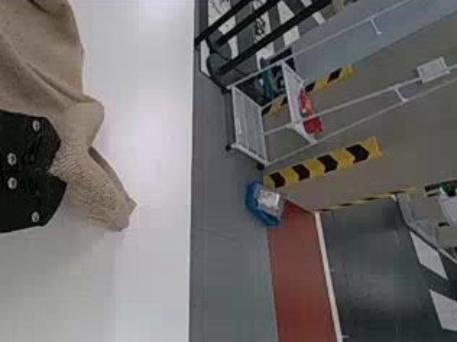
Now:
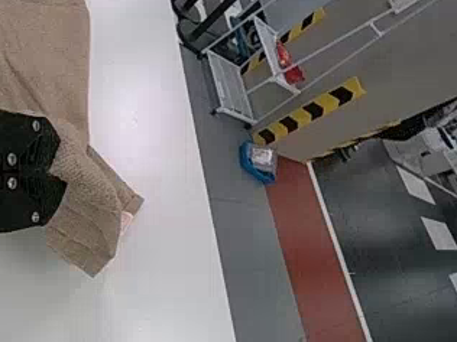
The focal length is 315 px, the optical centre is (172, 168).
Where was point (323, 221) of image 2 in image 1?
[322, 275]
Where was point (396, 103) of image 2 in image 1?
[413, 169]
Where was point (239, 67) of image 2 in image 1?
[261, 107]
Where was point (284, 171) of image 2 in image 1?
[289, 217]
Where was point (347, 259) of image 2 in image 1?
[343, 320]
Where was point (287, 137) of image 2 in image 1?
[297, 184]
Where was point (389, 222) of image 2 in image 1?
[394, 289]
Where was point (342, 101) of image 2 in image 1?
[357, 159]
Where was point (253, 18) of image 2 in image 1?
[282, 63]
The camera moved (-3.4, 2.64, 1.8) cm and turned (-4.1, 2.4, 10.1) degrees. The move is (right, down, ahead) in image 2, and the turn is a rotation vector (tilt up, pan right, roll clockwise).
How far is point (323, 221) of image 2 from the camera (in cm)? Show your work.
In image 1: (322, 275)
Lens distortion: small
With the camera's turn undone = (322, 275) rotated by (4.1, -2.4, -10.1) degrees = (317, 223)
Disparity in x = 317 - 323 = -6 px, too small to triangulate
Estimated depth ≈ 270.0 cm
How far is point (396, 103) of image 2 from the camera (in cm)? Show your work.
In image 1: (413, 169)
Lens distortion: small
With the camera's turn undone = (413, 169) rotated by (4.1, -2.4, -10.1) degrees = (389, 107)
Disparity in x = 389 - 396 = -7 px, too small to triangulate
Estimated depth ≈ 211.8 cm
